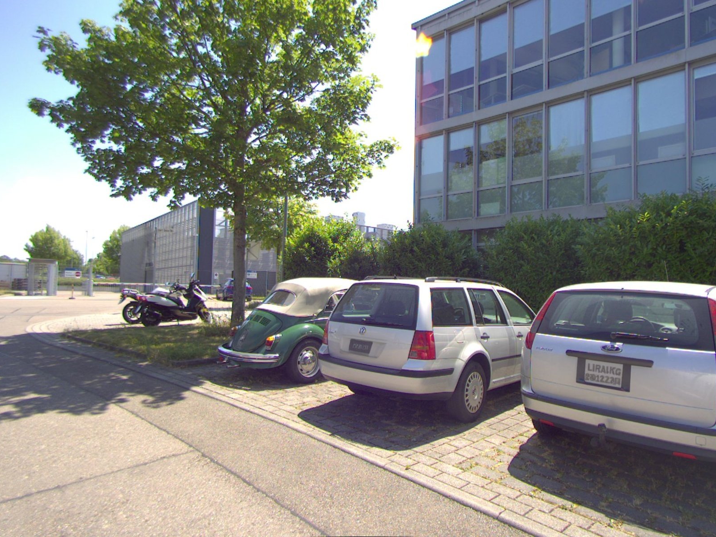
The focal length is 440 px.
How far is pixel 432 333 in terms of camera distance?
4.28 m

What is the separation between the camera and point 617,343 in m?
3.24

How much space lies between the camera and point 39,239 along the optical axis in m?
71.6

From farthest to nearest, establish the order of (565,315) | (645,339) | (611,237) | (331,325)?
1. (611,237)
2. (331,325)
3. (565,315)
4. (645,339)

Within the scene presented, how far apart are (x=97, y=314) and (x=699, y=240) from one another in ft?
54.0

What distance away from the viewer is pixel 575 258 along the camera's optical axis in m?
10.0

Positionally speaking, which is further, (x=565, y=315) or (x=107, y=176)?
(x=107, y=176)

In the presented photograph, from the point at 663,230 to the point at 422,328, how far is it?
20.1 ft

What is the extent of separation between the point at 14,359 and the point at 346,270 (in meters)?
8.14

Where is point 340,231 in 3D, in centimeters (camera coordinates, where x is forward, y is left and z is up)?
(1519, 59, 122)

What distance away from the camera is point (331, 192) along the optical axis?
37.0 feet

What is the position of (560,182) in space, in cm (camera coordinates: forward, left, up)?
(1338, -623, 252)

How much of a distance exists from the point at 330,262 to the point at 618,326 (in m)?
10.2

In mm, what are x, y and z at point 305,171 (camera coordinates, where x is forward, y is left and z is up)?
(10218, 1194, 2159)

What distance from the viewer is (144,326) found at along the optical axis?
35.0 ft

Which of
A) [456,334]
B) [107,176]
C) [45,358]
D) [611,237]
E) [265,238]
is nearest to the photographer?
[456,334]

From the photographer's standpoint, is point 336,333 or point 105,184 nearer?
point 336,333

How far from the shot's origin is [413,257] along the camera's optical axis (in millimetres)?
11580

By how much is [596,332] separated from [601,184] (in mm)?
10822

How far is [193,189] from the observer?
12.3m

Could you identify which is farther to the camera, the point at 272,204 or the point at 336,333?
the point at 272,204

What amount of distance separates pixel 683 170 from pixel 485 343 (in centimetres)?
952

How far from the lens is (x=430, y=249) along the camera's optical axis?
11457 millimetres
